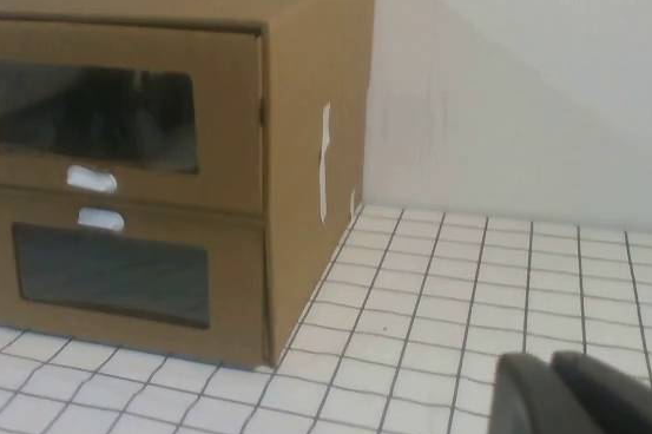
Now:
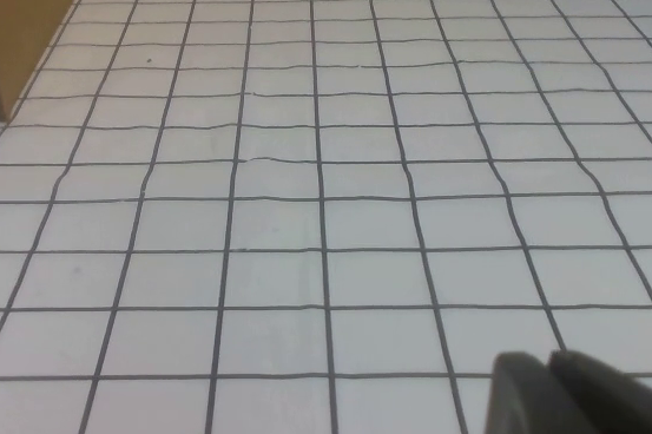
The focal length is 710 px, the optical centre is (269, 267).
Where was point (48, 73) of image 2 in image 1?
[307, 327]
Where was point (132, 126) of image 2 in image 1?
[367, 391]
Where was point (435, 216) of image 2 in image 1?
out of view
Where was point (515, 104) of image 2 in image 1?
out of view
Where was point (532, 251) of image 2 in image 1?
out of view
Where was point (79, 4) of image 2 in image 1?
[335, 262]
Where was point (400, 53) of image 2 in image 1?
[602, 359]
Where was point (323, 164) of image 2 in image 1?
out of view
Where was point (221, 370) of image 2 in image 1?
out of view
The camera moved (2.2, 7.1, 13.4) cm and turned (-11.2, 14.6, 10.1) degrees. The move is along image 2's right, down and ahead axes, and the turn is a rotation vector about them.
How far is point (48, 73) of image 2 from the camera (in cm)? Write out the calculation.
In image 1: (307, 327)
Lens distortion: small
Corrected for the turn = (307, 327) rotated by (11.2, -14.6, -10.1) degrees = (122, 196)
Disparity in y = 196 − 73 = 123 px
Pixels from centre = 196 − 267 = -71 px
Depth = (focal length × move down − pixels from centre × move ahead) / disparity = (710 × 7.1 − (-71) × 13.4) / 123 = (5041 − (-951.4)) / 123 = 5992.4 / 123 = 48.7 cm
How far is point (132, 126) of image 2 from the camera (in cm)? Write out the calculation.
In image 1: (367, 391)
Lens distortion: small
Corrected for the turn = (367, 391) rotated by (11.2, -14.6, -10.1) degrees = (193, 248)
Disparity in y = 248 − 126 = 122 px
Pixels from centre = 248 − 267 = -19 px
Depth = (focal length × move down − pixels from centre × move ahead) / disparity = (710 × 7.1 − (-19) × 13.4) / 122 = (5041 − (-254.6)) / 122 = 5295.6 / 122 = 43.4 cm
